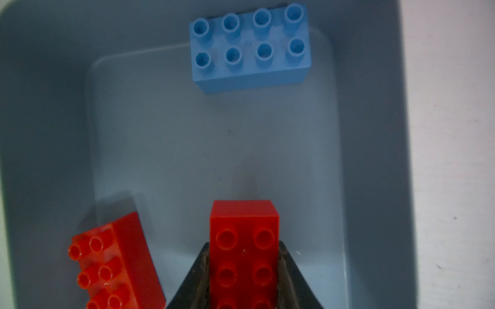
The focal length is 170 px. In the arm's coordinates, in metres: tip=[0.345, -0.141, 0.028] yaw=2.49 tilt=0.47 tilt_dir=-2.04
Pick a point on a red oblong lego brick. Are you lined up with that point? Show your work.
Red oblong lego brick: at (244, 241)
Going straight down, the gripper lands at: (244, 250)
Gap right in the picture ≈ 0.001 m
Gap up in the picture ≈ 0.013 m
Picture right, in the arm's axes = (cos(yaw), sin(yaw)) = (cos(2.49), sin(2.49)) = (-0.795, 0.606)
Picture up, in the arm's axes = (-sin(yaw), cos(yaw)) = (-0.606, -0.795)
Move = gap right · picture right + gap up · picture up = 0.001 · (-0.795, 0.606) + 0.013 · (-0.606, -0.795) = (-0.009, -0.010) m
Goal = tip + move = (0.345, -0.141) + (-0.009, -0.010) = (0.336, -0.151) m
Length of the move = √((-0.009)² + (-0.010)²) = 0.013 m
Lined up (within 0.02 m)? 0.013 < 0.02, so yes
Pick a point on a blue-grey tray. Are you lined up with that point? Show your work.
Blue-grey tray: at (45, 134)
Going straight down, the gripper lands at: (244, 250)
Gap right in the picture ≈ -0.117 m
Gap up in the picture ≈ 0.060 m
Picture right, in the arm's axes = (cos(yaw), sin(yaw)) = (cos(2.49), sin(2.49)) = (-0.795, 0.606)
Picture up, in the arm's axes = (-sin(yaw), cos(yaw)) = (-0.606, -0.795)
Move = gap right · picture right + gap up · picture up = -0.117 · (-0.795, 0.606) + 0.060 · (-0.606, -0.795) = (0.057, -0.119) m
Goal = tip + move = (0.345, -0.141) + (0.057, -0.119) = (0.402, -0.260) m
Length of the move = √(0.057² + (-0.119)²) = 0.132 m
Lined up (within 0.02 m)? 0.132 ≥ 0.02, so no
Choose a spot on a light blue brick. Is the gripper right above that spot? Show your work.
Light blue brick: at (250, 45)
Going straight down, the gripper lands at: (244, 250)
Gap right in the picture ≈ 0.003 m
Gap up in the picture ≈ 0.103 m
Picture right, in the arm's axes = (cos(yaw), sin(yaw)) = (cos(2.49), sin(2.49)) = (-0.795, 0.606)
Picture up, in the arm's axes = (-sin(yaw), cos(yaw)) = (-0.606, -0.795)
Move = gap right · picture right + gap up · picture up = 0.003 · (-0.795, 0.606) + 0.103 · (-0.606, -0.795) = (-0.065, -0.080) m
Goal = tip + move = (0.345, -0.141) + (-0.065, -0.080) = (0.280, -0.221) m
Length of the move = √((-0.065)² + (-0.080)²) = 0.103 m
Lined up (within 0.02 m)? 0.103 ≥ 0.02, so no
